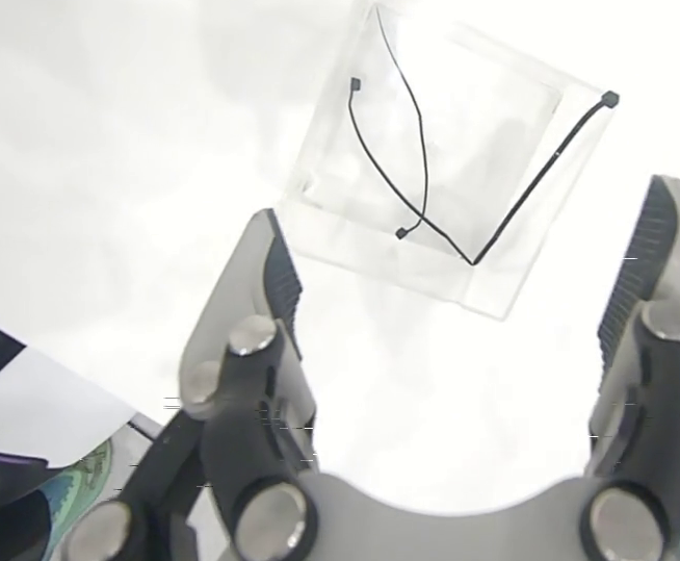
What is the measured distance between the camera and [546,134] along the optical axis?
0.592 feet

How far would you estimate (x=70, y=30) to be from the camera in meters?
0.183

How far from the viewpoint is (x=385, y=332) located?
0.232 m

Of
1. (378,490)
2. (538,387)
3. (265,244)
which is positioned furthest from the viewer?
(378,490)

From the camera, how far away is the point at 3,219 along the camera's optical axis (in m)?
0.220

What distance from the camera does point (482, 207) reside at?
199 millimetres

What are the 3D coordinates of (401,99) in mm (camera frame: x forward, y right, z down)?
(181, 25, -74)

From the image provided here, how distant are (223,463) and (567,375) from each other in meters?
0.209

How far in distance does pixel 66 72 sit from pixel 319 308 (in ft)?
0.441

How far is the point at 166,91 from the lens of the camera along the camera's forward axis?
0.622ft

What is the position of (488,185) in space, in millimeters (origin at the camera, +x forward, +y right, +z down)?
(194, 66, -42)

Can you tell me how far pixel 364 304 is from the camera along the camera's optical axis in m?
0.226

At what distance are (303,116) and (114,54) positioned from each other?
0.070 m

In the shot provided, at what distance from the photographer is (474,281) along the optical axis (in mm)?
216

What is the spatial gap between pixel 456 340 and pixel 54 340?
178mm

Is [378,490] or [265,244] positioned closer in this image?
[265,244]

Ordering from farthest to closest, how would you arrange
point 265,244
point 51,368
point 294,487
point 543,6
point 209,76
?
1. point 51,368
2. point 209,76
3. point 543,6
4. point 265,244
5. point 294,487

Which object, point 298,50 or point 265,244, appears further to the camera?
point 298,50

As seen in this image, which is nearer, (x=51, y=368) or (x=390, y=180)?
(x=390, y=180)

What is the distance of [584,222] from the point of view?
7.75 inches

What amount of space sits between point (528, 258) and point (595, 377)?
3.28 inches

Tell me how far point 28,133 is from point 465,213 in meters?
0.173

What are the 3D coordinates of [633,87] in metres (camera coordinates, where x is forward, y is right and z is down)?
(0.167, 0.126, -0.082)
